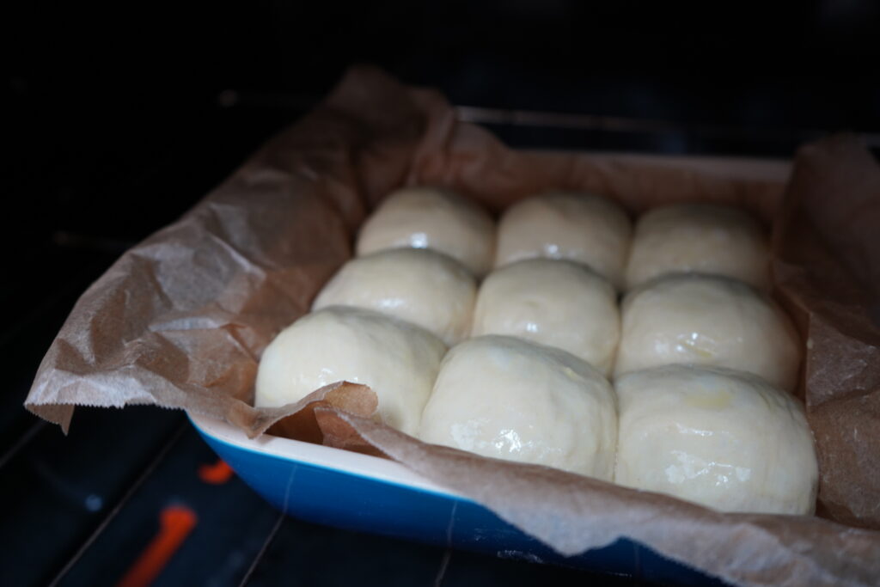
- What's the depth to the bread dough ball @ [522, 406]? Reply in plain English.
- 36.0 cm, roughly.
- Say the depth of the unbaked bread roll @ [715, 439]. Reply in plain English.
- The unbaked bread roll @ [715, 439] sits about 35.2 cm away.
- Estimate how far the bread dough ball @ [522, 406] lies from the unbaked bread roll @ [715, 439] in the physical scene. Reply in plain English.
- I get 7.0 cm.
- How much does the unbaked bread roll @ [715, 439] measure along its longest side? Reply in plain English.
- 7.7 cm end to end.
